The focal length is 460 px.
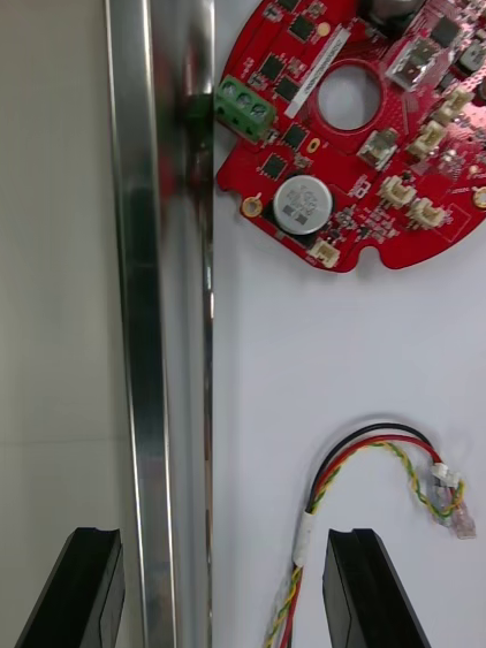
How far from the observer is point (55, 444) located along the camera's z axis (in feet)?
0.524

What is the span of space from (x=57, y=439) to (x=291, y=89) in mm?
139

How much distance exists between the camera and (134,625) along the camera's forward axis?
0.180 meters

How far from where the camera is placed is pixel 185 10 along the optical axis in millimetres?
121

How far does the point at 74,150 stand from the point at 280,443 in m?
0.121

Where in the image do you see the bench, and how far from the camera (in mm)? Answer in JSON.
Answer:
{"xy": [28, 243], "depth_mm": 142}

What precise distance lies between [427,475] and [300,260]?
0.099 meters

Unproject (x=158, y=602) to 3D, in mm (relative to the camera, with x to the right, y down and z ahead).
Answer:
(-27, 89, 142)

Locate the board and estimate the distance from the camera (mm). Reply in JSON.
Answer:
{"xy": [362, 104], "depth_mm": 137}

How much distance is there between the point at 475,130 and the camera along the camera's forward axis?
0.132 meters

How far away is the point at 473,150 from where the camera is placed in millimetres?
133

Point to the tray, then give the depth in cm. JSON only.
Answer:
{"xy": [156, 298], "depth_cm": 11.8}

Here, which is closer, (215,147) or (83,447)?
(215,147)

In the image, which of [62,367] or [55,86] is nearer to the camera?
[55,86]

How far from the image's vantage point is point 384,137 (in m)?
0.133

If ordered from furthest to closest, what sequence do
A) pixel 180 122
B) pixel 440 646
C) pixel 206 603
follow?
pixel 440 646, pixel 206 603, pixel 180 122

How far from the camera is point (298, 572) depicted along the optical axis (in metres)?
0.180

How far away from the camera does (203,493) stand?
164mm

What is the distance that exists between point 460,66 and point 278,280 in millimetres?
80

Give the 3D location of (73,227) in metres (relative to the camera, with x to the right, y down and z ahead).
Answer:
(-0.054, -0.031, 0.142)
